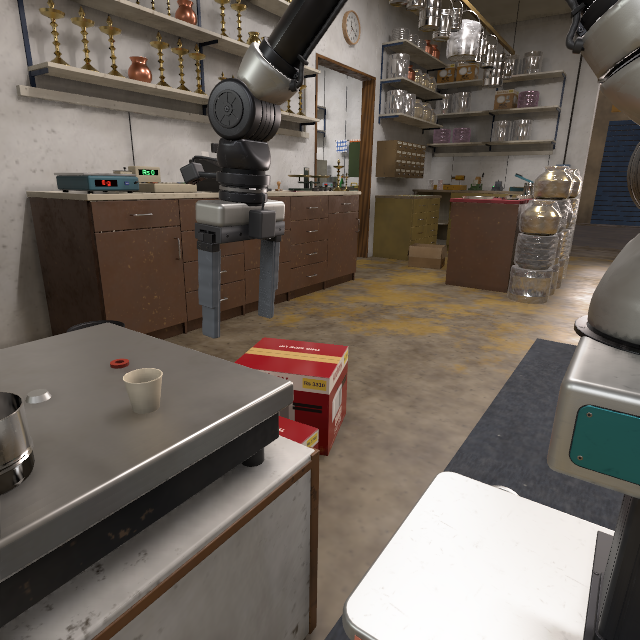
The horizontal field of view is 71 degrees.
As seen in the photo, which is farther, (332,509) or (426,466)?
(426,466)

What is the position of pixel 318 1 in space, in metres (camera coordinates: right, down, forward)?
(-0.002, -0.335, 0.471)

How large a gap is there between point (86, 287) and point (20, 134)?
905 mm

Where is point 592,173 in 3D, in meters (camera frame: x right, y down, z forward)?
(7.072, -3.802, 11.618)

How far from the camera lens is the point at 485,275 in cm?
408.1

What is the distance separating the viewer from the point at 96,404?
68.0 centimetres

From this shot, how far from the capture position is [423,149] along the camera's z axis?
19.736 feet

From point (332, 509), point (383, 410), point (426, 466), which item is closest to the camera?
point (332, 509)

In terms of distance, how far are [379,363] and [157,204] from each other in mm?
1486

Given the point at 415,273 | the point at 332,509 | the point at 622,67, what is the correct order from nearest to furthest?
the point at 622,67 < the point at 332,509 < the point at 415,273

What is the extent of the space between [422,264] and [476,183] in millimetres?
2106

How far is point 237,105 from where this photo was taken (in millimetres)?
525

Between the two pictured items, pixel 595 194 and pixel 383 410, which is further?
pixel 595 194

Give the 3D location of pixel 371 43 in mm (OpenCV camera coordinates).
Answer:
(576, -3092, 5006)

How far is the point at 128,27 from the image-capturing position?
276.0 centimetres

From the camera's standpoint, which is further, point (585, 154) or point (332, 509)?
point (585, 154)

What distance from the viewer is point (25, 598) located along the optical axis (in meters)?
0.47

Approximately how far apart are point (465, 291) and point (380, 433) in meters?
2.65

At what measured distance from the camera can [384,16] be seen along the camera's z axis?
512.7 cm

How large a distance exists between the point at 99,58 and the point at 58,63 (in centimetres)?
41.0

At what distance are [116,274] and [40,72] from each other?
43.93 inches

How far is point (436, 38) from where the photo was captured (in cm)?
367.0

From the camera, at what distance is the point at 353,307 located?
11.364ft
